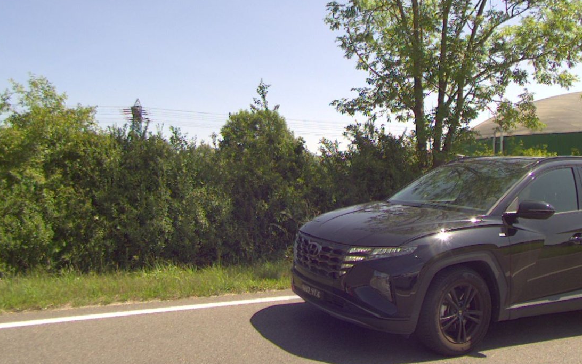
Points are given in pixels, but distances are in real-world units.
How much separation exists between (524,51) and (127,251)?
9144mm

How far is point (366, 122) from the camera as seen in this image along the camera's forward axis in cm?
1056

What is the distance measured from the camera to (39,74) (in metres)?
8.40

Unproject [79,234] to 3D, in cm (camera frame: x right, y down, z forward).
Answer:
(-312, 74, 769)

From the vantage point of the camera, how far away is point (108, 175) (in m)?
8.07

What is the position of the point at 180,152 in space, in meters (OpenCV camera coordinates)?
(-1.91, -0.49, 8.97)

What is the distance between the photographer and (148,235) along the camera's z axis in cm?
772

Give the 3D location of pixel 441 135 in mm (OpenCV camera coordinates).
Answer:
(3043, -912, 10660)

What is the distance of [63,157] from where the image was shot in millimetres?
7975

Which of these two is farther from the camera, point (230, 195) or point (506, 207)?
point (230, 195)

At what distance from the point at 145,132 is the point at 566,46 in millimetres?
8693

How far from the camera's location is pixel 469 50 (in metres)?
10.4

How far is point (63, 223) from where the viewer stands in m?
7.49

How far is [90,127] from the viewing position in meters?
7.92

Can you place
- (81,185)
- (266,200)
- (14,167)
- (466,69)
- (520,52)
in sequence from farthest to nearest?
(520,52) > (466,69) > (266,200) > (81,185) > (14,167)

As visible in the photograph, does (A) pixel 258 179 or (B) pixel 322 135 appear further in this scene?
(B) pixel 322 135

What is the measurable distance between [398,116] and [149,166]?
637 cm

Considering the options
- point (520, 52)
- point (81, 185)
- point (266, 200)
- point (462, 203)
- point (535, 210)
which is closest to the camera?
point (535, 210)

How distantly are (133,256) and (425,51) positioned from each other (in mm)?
6726

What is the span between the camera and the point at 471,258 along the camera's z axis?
435 cm

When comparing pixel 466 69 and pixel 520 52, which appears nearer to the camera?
pixel 466 69

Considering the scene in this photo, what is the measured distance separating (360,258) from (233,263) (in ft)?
14.5

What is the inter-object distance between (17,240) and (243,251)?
3236 millimetres
